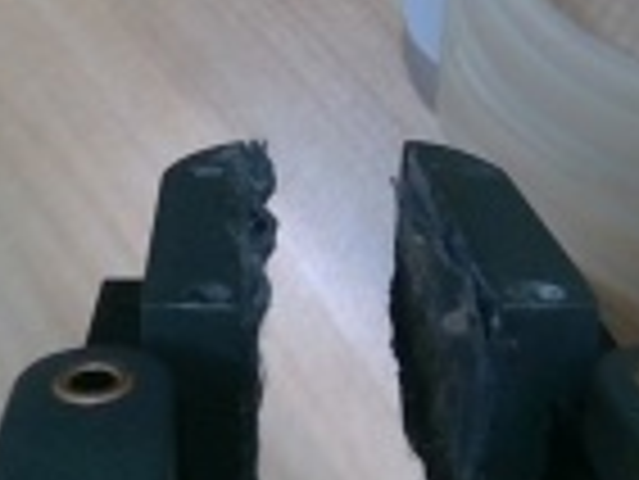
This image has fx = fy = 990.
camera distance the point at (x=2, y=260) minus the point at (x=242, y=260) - 110 mm
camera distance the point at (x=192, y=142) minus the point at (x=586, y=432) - 128 mm
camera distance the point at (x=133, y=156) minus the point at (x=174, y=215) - 113 mm
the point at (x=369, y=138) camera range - 201 mm
